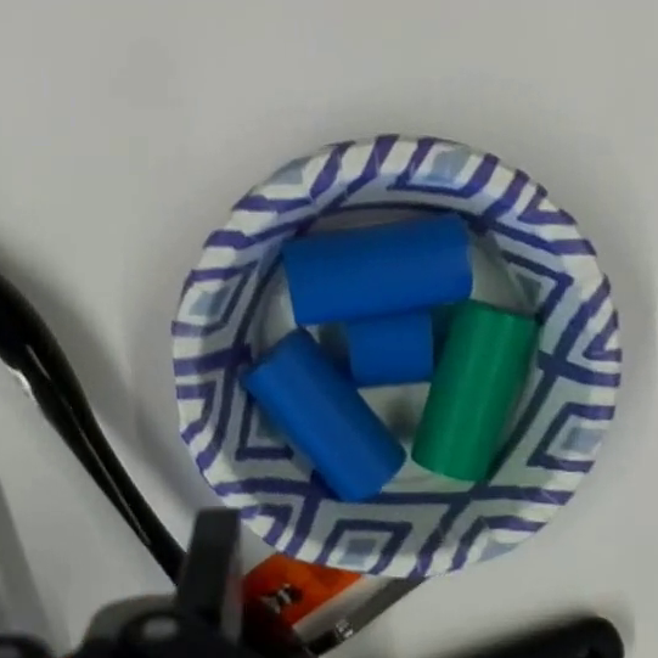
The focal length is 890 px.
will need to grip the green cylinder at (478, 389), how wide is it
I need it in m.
0.031m
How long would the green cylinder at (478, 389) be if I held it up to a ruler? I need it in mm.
61mm
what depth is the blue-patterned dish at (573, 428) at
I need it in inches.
12.1in
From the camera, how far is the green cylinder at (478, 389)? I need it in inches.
12.1in
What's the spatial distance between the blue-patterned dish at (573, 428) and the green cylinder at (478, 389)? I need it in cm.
3.5cm
